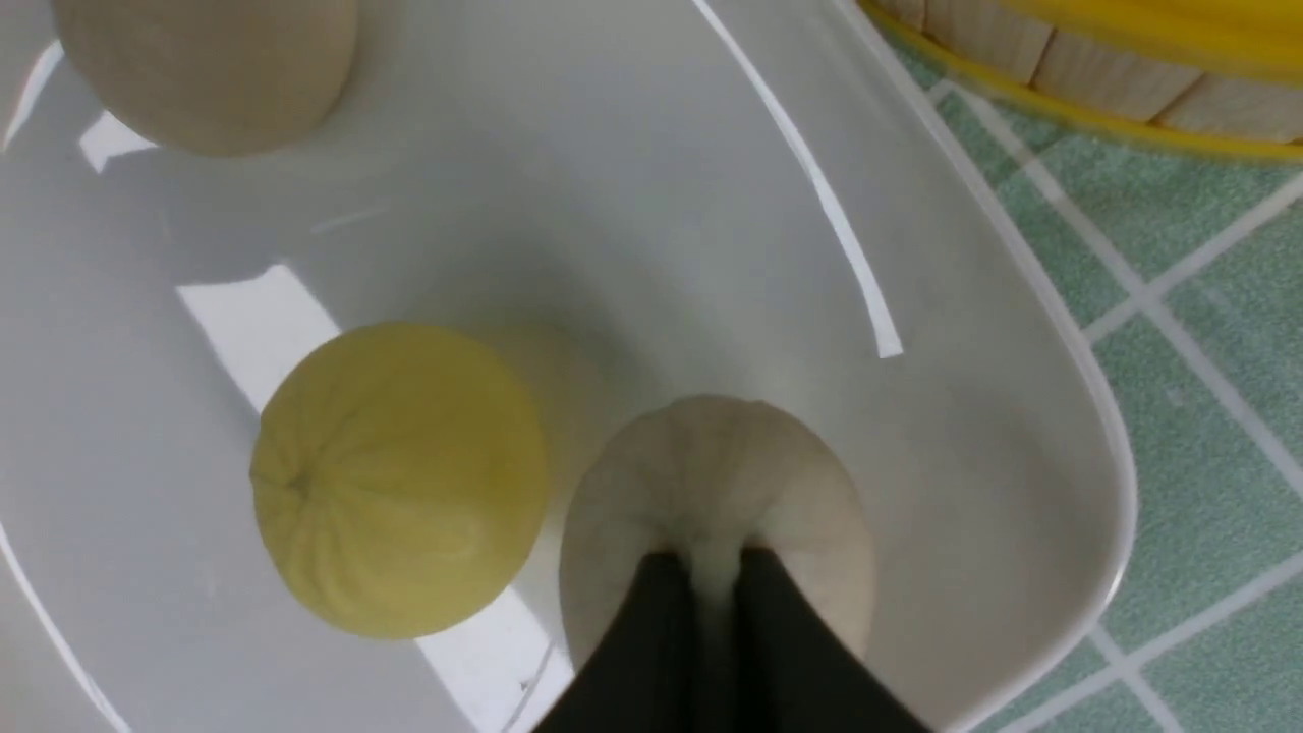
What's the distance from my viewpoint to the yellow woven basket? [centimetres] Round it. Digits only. 10
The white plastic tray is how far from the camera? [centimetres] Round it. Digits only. 16
